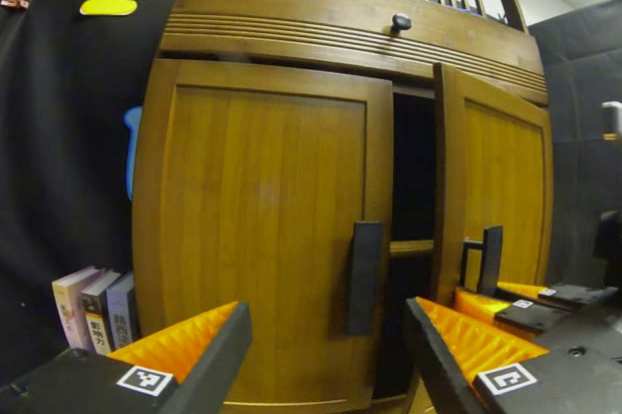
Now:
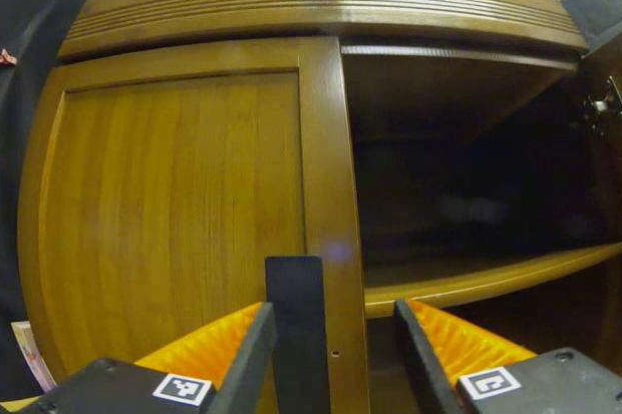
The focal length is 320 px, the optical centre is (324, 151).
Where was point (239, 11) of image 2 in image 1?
[327, 47]
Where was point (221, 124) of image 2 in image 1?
[316, 137]
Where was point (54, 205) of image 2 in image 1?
[174, 183]
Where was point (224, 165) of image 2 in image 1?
[318, 165]
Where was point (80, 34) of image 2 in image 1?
[181, 30]
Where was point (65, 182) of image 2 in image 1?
[185, 165]
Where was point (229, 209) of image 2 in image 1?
[319, 192]
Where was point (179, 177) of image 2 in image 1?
[287, 170]
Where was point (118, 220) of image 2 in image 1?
[238, 195]
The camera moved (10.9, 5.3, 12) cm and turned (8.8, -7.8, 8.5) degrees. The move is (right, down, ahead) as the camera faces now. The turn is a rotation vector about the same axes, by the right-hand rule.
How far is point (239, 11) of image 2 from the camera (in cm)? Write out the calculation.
Match in image 1: (327, 47)
Lens distortion: too large to triangulate
Depth ≈ 24.3 cm
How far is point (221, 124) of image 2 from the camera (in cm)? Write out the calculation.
Match in image 1: (316, 137)
Lens distortion: small
Without the rotation = (316, 137) rotated by (-8.8, 7.8, -8.5) degrees = (361, 184)
Parallax in x = 361 - 221 = 140 px
Pixels from centre = 361 - 324 = 37 px
Depth = (focal length * move right - pixels from centre * move ahead) / parallax = (320 * 10.9 - 37 * 12) / 140 = (3488 - 444) / 140 = 3044 / 140 = 21.7 cm
